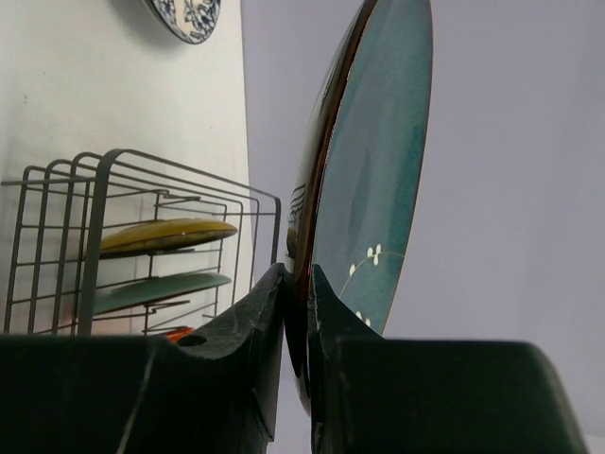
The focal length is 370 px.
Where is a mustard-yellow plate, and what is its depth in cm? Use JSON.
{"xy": [161, 235], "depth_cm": 34.1}
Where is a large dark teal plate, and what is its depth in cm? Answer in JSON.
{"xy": [354, 196], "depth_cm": 20.3}
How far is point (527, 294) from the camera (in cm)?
72.2
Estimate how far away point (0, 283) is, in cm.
29.3
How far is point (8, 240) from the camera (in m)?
0.296
